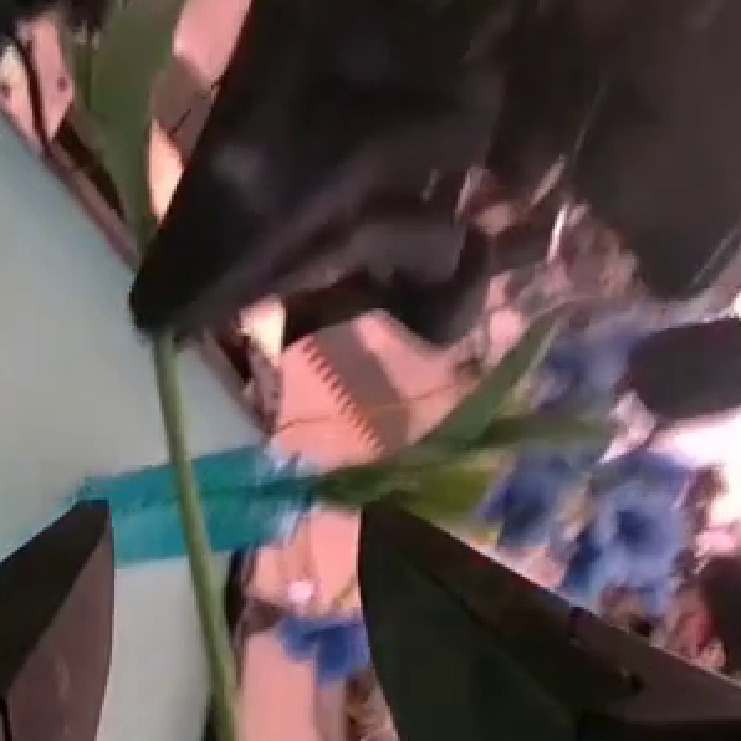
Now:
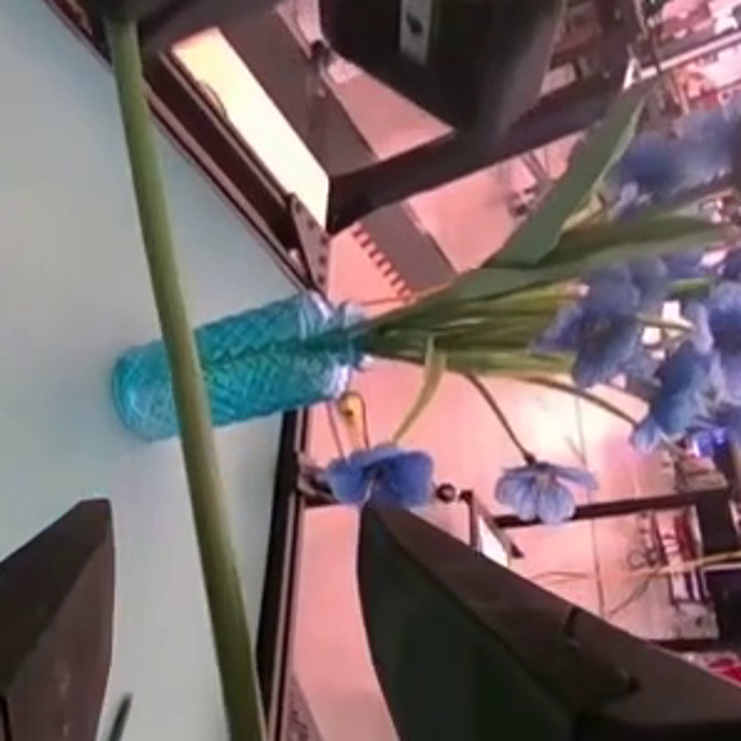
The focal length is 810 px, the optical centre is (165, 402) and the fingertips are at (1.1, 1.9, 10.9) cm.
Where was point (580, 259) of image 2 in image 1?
[506, 443]
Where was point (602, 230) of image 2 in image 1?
[524, 419]
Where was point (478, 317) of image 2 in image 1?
[417, 482]
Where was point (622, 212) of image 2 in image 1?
[542, 404]
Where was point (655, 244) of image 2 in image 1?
[564, 442]
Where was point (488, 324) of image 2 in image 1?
[425, 490]
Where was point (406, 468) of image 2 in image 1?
[346, 635]
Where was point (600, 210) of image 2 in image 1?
[523, 401]
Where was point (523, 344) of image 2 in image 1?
[454, 507]
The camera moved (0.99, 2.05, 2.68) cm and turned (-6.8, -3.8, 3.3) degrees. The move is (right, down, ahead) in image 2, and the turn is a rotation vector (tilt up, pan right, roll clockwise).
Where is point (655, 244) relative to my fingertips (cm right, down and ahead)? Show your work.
Match in image 1: (564, 442)
Lens distortion: small
Corrected for the turn = (564, 442) rotated by (6.8, 3.8, -3.3) degrees = (633, 320)
Parallax in y = 320 - 244 = 76 px
Pixels from centre = 320 - 402 = -82 px
Depth = (focal length * move down - pixels from centre * move ahead) / parallax = (810 * 2.05 - (-82) * 2.68) / 76 = (1660.5 - (-219.76)) / 76 = 1880.26 / 76 = 24.7 cm
Right of the camera ~ 15.1 cm
Down from the camera ~ -4.9 cm
Offset = (right, down, depth) - fingertips = (15.1, -4.9, 24.7) - (1.1, 1.9, 10.9) = (14.0, -6.8, 13.8) cm
Would closing now pinch that exact spot? no
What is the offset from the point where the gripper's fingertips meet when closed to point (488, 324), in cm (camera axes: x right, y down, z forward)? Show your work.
Match in image 1: (425, 490)
Lens distortion: small
Corrected for the turn = (425, 490) rotated by (6.8, 3.8, -3.3) degrees = (486, 378)
Parallax in y = 378 - 324 = 54 px
Pixels from centre = 378 - 402 = -24 px
Depth = (focal length * move down - pixels from centre * move ahead) / parallax = (810 * 2.05 - (-24) * 2.68) / 54 = (1660.5 - (-64.32)) / 54 = 1724.82 / 54 = 31.9 cm
Right of the camera = (x - centre x) * depth / focal length = (488 - 165) * 31.9 / 810 = 12.7 cm
Down from the camera = (y - centre y) * depth / focal length = (324 - 402) * 31.9 / 810 = -3.1 cm
Offset = (right, down, depth) - fingertips = (12.7, -3.1, 31.9) - (1.1, 1.9, 10.9) = (11.6, -5.0, 21.0) cm
Would closing now pinch that exact spot? no
